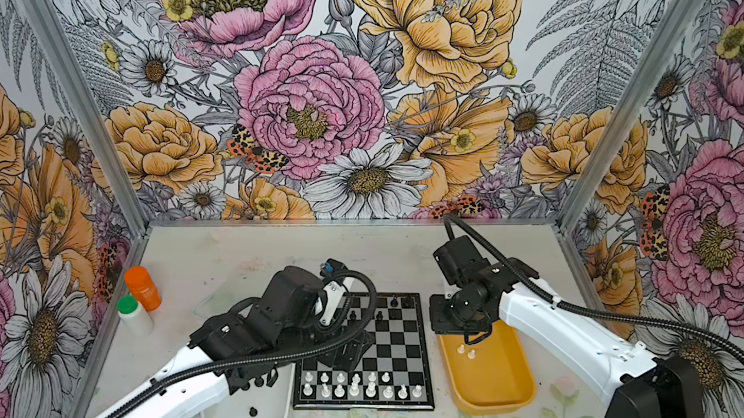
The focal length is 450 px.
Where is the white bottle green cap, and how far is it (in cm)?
(138, 322), 97.1 cm
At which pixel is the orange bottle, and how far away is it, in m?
(142, 285), 1.003 m
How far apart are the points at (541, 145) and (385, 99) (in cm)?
41.6
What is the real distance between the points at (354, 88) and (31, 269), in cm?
74.7
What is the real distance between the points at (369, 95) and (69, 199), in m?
0.69
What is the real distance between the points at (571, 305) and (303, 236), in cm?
79.5
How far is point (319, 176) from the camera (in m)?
1.17
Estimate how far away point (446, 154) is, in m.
1.12
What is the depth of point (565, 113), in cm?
104.7
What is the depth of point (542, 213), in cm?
128.7
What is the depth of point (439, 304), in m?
0.79
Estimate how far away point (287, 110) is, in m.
1.03
